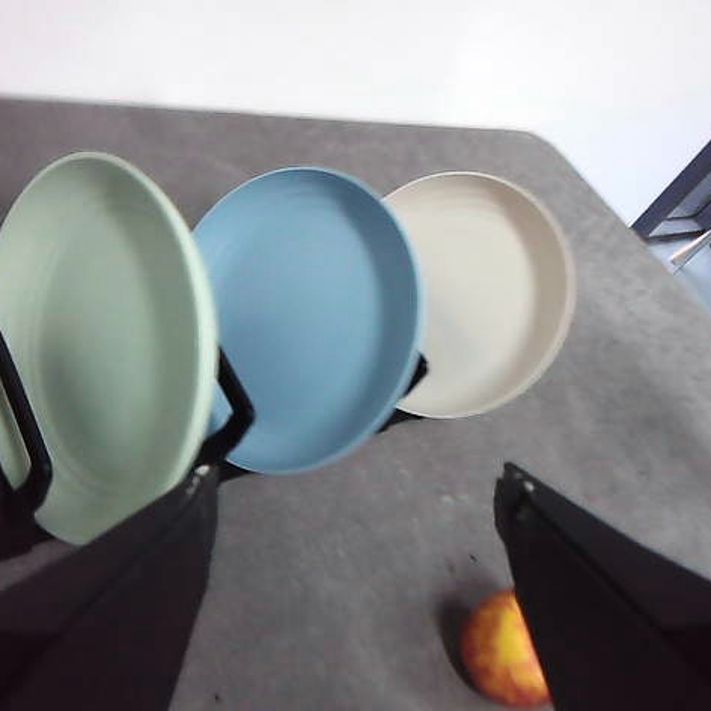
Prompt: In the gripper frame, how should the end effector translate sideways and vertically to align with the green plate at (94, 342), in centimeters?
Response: 14.7 cm left, then 5.7 cm down

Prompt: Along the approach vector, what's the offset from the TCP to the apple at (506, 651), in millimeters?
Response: Approx. 200 mm

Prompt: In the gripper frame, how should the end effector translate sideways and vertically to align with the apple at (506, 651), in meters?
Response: 0.086 m right, then 0.234 m down

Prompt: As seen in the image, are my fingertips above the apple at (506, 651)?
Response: Yes

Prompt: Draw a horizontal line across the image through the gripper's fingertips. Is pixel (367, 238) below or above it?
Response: Above

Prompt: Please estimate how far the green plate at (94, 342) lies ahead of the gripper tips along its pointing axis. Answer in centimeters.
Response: Approx. 24.2 cm

